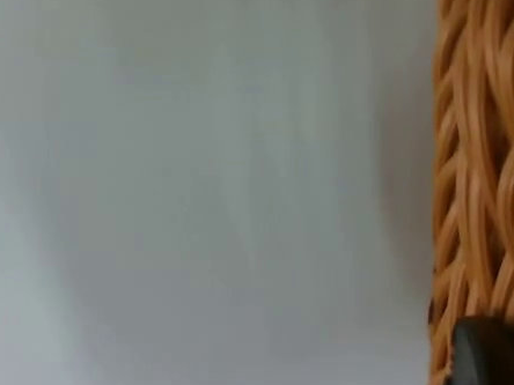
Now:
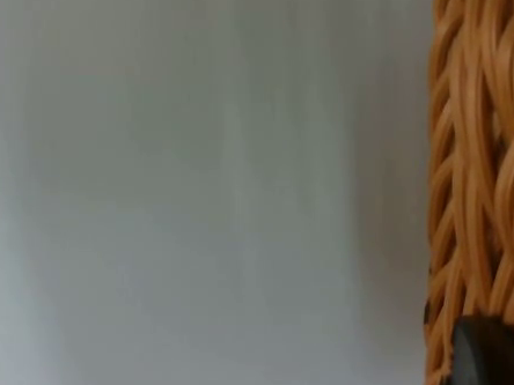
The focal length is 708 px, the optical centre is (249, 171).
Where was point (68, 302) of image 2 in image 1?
out of view
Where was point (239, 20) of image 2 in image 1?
[94, 153]
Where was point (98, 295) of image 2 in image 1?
out of view
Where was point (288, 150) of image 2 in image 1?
[171, 256]
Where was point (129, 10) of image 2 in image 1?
out of view
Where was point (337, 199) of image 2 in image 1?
[233, 289]
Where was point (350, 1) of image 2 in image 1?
[212, 111]
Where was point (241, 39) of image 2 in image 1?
[100, 169]
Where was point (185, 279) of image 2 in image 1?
[84, 384]
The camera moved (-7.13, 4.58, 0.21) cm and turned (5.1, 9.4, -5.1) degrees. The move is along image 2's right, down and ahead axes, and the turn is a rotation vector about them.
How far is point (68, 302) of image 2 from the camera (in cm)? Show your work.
Same point in image 1: out of view, so can't triangulate
Depth ≈ 17.8 cm
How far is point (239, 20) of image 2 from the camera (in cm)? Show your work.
Same point in image 1: (94, 153)
Lens distortion: small
Without the rotation = (94, 153) rotated by (-5.1, -9.4, 5.1) degrees = (-34, 197)
Disparity in x = -34 - 239 = -273 px
Pixels from centre = -34 - 249 = -283 px
Depth = (focal length · move right - pixels from centre · move ahead) / disparity = (708 · (-7.13) - (-283) · 0.21) / (-273) = (-5048.04 - (-59.43)) / (-273) = -4988.61 / (-273) = 18.3 cm
